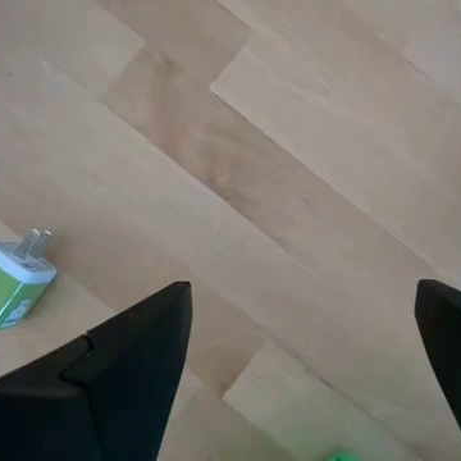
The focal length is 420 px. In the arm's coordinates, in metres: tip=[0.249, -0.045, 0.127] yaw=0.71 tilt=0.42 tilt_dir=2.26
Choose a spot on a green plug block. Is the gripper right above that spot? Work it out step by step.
Green plug block: pixel (4, 284)
Spot straight below the gripper: (286, 274)
Gap right in the image ≈ -0.149 m
Gap up in the image ≈ -0.004 m
Image right, in the arm's axes = (cos(yaw), sin(yaw)) = (cos(0.71), sin(0.71)) = (0.758, 0.652)
Image up, in the arm's axes = (-sin(yaw), cos(yaw)) = (-0.652, 0.758)
Move = gap right × image right + gap up × image up = -0.149 × (0.758, 0.652) + (-0.004) × (-0.652, 0.758) = (-0.110, -0.100) m
New position = tip + move = (0.249, -0.045) + (-0.110, -0.100) = (0.139, -0.145) m
Length of the move = √((-0.110)² + (-0.100)²) = 0.149 m
Lined up (within 0.02 m)? 0.149 ≥ 0.02, so no
